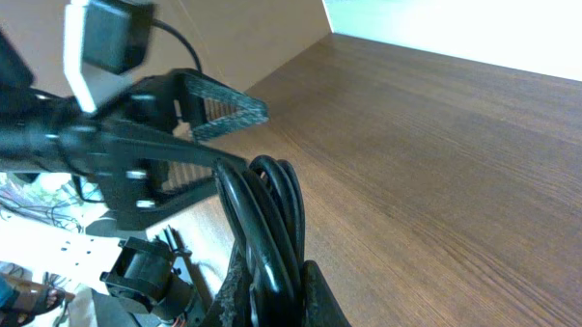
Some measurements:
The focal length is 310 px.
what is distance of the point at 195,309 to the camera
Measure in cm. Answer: From where the picture was taken, the point at 195,309 is about 48.8cm away.
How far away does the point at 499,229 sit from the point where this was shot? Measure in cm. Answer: From where the picture was taken, the point at 499,229 is about 43.5cm away.
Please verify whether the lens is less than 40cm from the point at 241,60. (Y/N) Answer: N.
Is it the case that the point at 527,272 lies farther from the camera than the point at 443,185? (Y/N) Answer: N.
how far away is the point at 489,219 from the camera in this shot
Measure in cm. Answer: The photo places the point at 489,219 at a depth of 44.9cm.
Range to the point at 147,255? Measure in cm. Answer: The point at 147,255 appears at a camera distance of 42.2cm.
